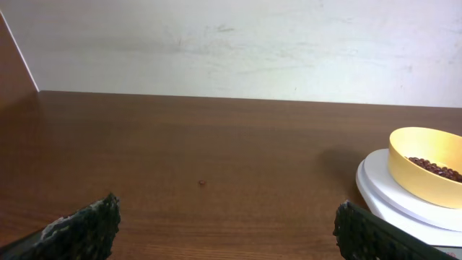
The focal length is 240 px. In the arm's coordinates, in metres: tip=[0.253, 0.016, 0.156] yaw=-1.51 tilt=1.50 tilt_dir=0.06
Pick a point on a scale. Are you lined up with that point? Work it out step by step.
Scale: pixel (430, 221)
Spot straight below the gripper: below the image
Gap right in the image ≈ 0.227 m
Gap up in the image ≈ 0.110 m
Image right, in the arm's axes = (cos(yaw), sin(yaw)) = (cos(-1.51), sin(-1.51)) = (0.061, -0.998)
Image up, in the arm's axes = (-sin(yaw), cos(yaw)) = (0.998, 0.061)
Move = gap right × image right + gap up × image up = 0.227 × (0.061, -0.998) + 0.110 × (0.998, 0.061) = (0.124, -0.220) m
Goal = tip + move = (0.253, 0.016) + (0.124, -0.220) = (0.377, -0.204) m
Distance to move = √(0.124² + (-0.220)²) = 0.253 m
Lined up (within 0.02 m)? 0.253 ≥ 0.02, so no
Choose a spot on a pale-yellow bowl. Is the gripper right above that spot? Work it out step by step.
Pale-yellow bowl: pixel (432, 144)
Spot straight below the gripper: below the image
Gap right in the image ≈ 0.285 m
Gap up in the image ≈ 0.208 m
Image right, in the arm's axes = (cos(yaw), sin(yaw)) = (cos(-1.51), sin(-1.51)) = (0.061, -0.998)
Image up, in the arm's axes = (-sin(yaw), cos(yaw)) = (0.998, 0.061)
Move = gap right × image right + gap up × image up = 0.285 × (0.061, -0.998) + 0.208 × (0.998, 0.061) = (0.225, -0.272) m
Goal = tip + move = (0.253, 0.016) + (0.225, -0.272) = (0.478, -0.256) m
Distance to move = √(0.225² + (-0.272)²) = 0.353 m
Lined up (within 0.02 m)? 0.353 ≥ 0.02, so no
